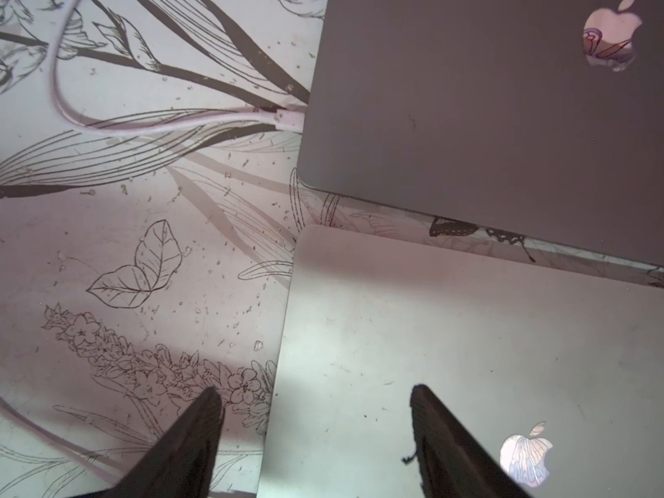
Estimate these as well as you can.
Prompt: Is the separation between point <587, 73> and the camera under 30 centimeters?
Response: yep

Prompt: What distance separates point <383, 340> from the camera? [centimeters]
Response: about 16.7 centimeters

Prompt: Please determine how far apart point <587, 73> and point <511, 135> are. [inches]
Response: about 2.0 inches

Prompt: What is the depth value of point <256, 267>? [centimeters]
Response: about 17.3 centimeters

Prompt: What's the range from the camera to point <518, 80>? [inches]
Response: about 6.3 inches

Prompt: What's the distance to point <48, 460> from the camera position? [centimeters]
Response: about 17.4 centimeters

